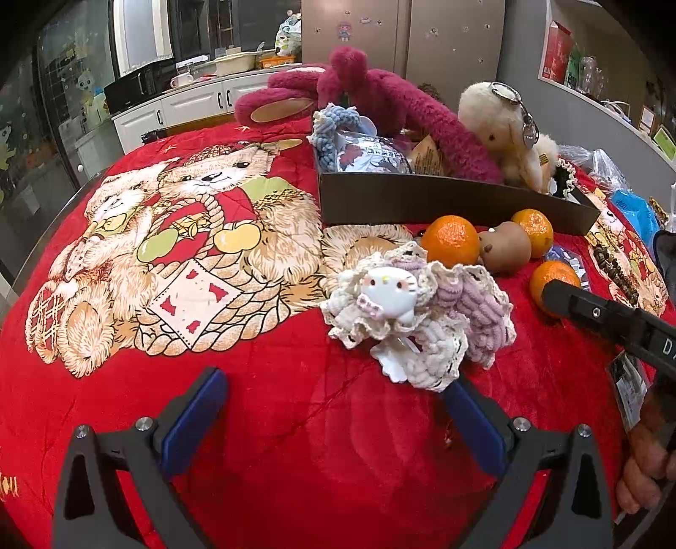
estimated depth of the white cat clip:
89 millimetres
measured depth of the cream plush toy located at (491, 109):
118 millimetres
breadth of the white cat clip:
21 millimetres
